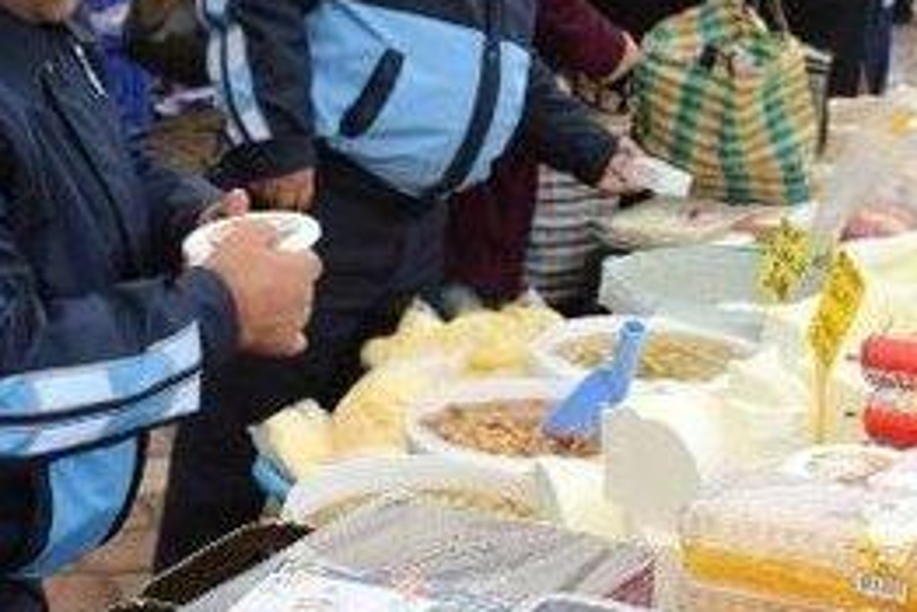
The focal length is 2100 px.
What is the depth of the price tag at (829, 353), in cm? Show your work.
Edges: (856, 261), (813, 432)
Physical size ≈ 22.7 cm
Size in the image = √((856 − 813)² + (432 − 261)²) = 176 px
Depth = focal length × physical size ÷ size in the image = 2100 × 22.7 ÷ 176 = 270.9 cm
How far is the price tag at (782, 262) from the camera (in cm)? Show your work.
Edges: (787, 221), (784, 302)
Physical size ≈ 12.7 cm
Size in the image = √((787 − 784)² + (302 − 221)²) = 81 px
Depth = focal length × physical size ÷ size in the image = 2100 × 12.7 ÷ 81 = 329.3 cm
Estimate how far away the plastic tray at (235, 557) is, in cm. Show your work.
Edges: (150, 601), (292, 523)
Physical size ≈ 16.2 cm
Size in the image = √((292 − 150)² + (601 − 523)²) = 162 px
Depth = focal length × physical size ÷ size in the image = 2100 × 16.2 ÷ 162 = 210.0 cm
